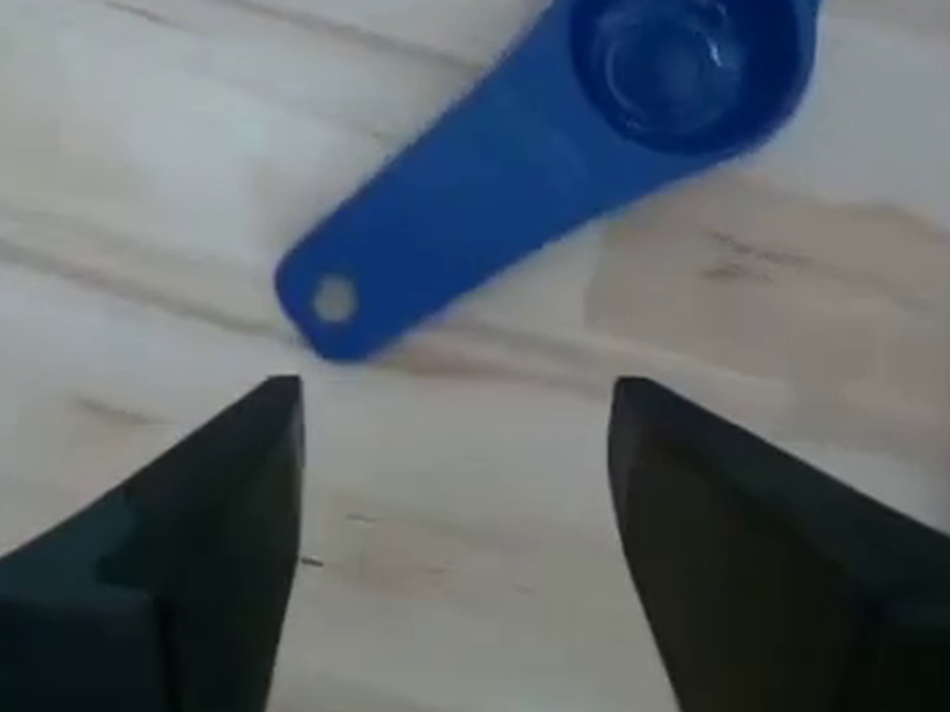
<question>What's the along-axis gap between the gripper tips and the single dark blue cup? No need to be exact.</question>
<answer>Approx. 9 cm.</answer>
<question>How far do you have to raise or lower the gripper, in its own frame, to point straight at the single dark blue cup? No need to be exact.</question>
<answer>Up 2 cm.</answer>
<question>How far does the single dark blue cup sit to either side of the jaws? No need to be exact.</question>
<answer>Right 3 cm.</answer>
